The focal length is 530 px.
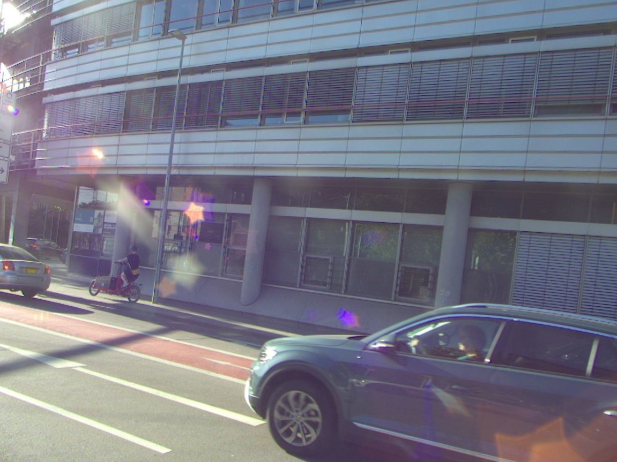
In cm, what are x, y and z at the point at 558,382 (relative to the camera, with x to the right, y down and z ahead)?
(178, 106, 397)

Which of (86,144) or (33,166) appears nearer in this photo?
(86,144)

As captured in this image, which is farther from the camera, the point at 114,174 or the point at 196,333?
the point at 114,174

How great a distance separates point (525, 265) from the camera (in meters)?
14.3

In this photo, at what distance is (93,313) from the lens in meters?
13.6

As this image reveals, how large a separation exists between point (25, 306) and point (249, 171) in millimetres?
7556

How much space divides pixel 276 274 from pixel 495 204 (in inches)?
267

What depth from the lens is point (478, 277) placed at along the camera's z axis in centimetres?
1480

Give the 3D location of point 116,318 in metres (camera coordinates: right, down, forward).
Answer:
(-4.95, 2.15, 13.02)

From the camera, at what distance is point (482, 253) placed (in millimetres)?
14986

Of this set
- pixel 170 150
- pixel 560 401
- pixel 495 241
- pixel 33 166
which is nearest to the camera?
pixel 560 401

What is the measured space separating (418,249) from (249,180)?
5.79 meters

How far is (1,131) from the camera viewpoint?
71.3 feet

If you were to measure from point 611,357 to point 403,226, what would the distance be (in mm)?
11720

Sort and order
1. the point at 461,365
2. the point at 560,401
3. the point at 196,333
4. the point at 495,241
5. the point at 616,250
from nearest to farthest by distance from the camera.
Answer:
the point at 560,401, the point at 461,365, the point at 196,333, the point at 616,250, the point at 495,241

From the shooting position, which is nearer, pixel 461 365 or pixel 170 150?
pixel 461 365

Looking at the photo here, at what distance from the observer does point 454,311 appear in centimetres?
1415

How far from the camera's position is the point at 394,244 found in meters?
16.0

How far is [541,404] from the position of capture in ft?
12.9

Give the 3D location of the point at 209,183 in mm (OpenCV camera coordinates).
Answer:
(-3526, -1616, 18701)

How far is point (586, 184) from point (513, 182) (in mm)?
1518

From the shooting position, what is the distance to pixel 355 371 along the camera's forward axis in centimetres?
450

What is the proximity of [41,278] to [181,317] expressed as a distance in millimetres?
4123
